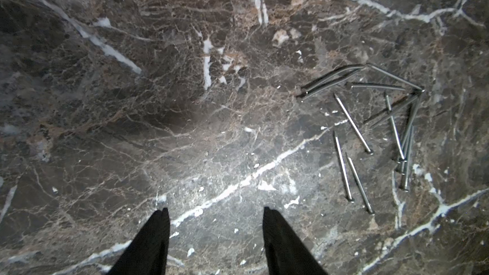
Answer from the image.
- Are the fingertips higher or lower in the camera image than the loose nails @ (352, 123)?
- Lower
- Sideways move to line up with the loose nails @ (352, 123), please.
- Right 13.6 cm
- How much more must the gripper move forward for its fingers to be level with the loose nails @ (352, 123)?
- Roughly 10.4 cm
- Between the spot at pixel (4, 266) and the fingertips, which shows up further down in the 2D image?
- The spot at pixel (4, 266)
